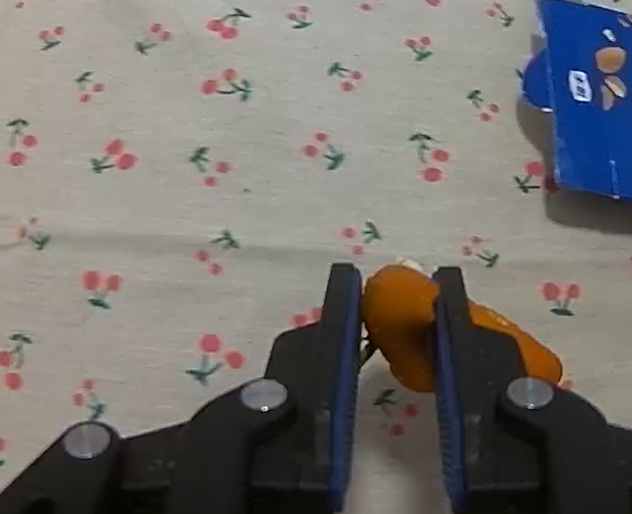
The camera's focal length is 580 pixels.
[request] how far apart point (225,97) and point (133,244)
Use centimeters. Digits only.
[reply] 6.0
[request] Depth of point (250,134) from the viewer? Use centimeters. Digits only.
[reply] 19.2
[request] Next, the distance between point (250,134) and point (60,108). Use centimeters. Digits only.
[reply] 7.4
